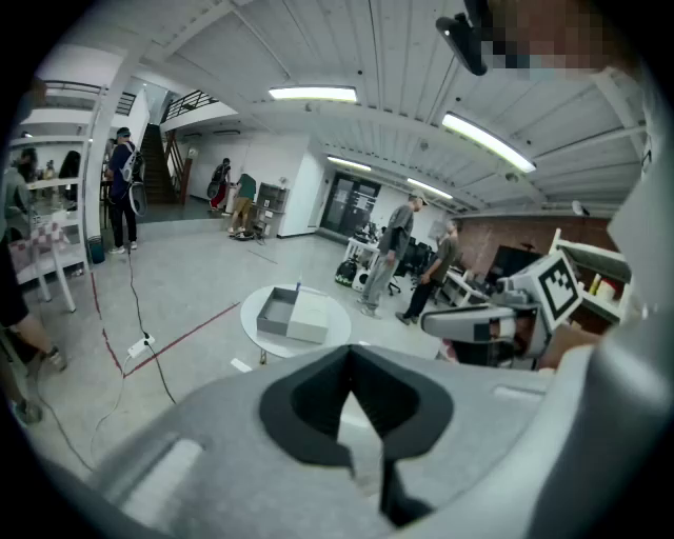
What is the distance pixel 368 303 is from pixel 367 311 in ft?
0.382

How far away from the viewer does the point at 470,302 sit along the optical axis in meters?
2.886

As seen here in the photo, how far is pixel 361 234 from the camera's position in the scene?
3.354 metres

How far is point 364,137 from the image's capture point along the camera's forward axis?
10.515 ft

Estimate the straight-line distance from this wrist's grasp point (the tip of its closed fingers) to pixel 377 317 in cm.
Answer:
241.8

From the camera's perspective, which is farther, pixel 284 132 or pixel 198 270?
pixel 284 132

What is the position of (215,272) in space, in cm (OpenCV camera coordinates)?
(-185.6, 7.9, 194.6)

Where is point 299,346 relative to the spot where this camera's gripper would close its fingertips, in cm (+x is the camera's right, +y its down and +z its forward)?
(-17.5, 25.6, 45.2)

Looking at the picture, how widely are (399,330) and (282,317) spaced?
6.605ft

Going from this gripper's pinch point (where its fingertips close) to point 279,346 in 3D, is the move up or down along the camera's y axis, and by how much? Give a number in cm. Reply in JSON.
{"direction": "down", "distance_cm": 24.4}

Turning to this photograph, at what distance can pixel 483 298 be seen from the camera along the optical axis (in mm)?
2631

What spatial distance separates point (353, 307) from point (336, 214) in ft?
14.863

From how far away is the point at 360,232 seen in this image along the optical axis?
347.0 centimetres

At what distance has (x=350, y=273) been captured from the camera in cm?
296.6

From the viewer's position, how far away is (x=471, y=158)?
2.243 metres

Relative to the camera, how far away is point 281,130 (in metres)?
3.559

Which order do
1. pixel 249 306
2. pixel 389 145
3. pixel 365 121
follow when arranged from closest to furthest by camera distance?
pixel 249 306 → pixel 365 121 → pixel 389 145

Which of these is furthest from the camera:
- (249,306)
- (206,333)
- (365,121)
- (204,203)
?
(204,203)

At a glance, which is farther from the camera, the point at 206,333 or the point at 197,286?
the point at 197,286

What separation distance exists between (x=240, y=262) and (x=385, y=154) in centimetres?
443.7

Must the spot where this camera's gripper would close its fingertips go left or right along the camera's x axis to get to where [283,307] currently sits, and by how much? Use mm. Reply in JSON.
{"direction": "left", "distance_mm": 322}

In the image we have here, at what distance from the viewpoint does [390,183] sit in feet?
17.111

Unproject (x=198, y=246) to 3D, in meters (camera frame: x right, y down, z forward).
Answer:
(-2.720, -0.375, 2.372)

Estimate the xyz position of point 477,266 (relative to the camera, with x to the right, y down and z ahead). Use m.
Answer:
(3.519, 0.004, 3.438)

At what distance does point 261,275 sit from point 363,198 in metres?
4.752

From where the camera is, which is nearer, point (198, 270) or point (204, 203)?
point (198, 270)

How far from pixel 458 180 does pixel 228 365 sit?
5626mm
